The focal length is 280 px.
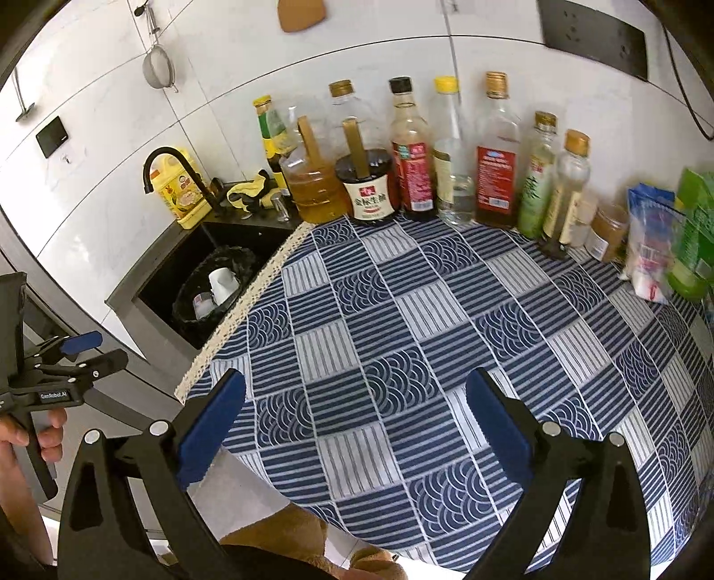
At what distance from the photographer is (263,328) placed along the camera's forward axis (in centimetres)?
39.8

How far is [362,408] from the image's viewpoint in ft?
0.948

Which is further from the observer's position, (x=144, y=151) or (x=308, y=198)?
(x=144, y=151)

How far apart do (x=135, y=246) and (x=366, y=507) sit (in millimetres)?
859

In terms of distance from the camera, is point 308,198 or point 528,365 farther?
point 308,198

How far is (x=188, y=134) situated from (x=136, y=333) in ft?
2.030

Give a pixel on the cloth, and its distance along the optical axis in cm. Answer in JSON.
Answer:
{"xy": [446, 339], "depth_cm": 31.5}

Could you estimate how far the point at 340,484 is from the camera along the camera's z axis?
23.6cm

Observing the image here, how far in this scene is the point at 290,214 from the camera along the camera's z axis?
0.575 meters

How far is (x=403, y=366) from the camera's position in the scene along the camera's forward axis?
1.016ft

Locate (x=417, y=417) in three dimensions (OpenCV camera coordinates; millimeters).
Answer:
(69, 129, 267)

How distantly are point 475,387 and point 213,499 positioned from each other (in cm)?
151.3

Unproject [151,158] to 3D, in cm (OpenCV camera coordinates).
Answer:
(-46.8, -32.0, 44.5)

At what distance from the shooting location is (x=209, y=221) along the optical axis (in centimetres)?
70.5

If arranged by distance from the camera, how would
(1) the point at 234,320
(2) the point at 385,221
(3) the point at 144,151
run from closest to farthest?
(1) the point at 234,320, (2) the point at 385,221, (3) the point at 144,151

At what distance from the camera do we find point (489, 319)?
12.41 inches

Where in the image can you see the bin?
(210,290)

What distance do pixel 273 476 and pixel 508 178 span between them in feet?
1.633

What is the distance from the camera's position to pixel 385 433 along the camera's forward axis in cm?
26.4
